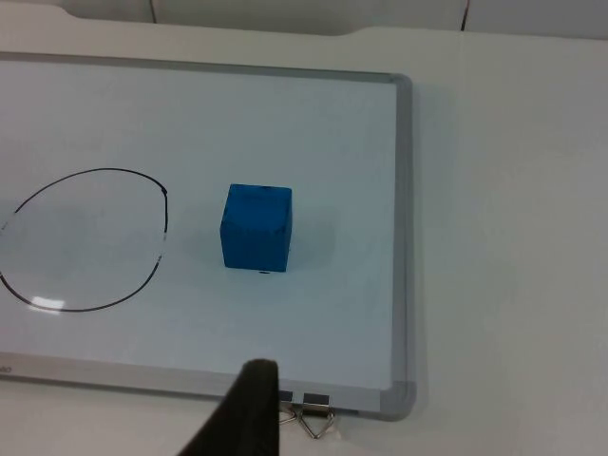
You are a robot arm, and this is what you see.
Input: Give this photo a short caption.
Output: Blue cube beside a drawn loop
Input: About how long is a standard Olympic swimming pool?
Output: 50 metres
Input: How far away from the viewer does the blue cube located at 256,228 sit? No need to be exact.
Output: Judging by eye, the blue cube located at 256,228 is 17 in from the camera.
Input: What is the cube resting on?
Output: The cube is resting on a whiteboard.
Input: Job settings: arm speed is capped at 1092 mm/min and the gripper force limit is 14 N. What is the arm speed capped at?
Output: 1092 mm/min
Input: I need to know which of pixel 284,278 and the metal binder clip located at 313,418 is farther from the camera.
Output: Between pixel 284,278 and the metal binder clip located at 313,418, the more distant from the lens is pixel 284,278.
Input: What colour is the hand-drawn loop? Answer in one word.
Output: Black
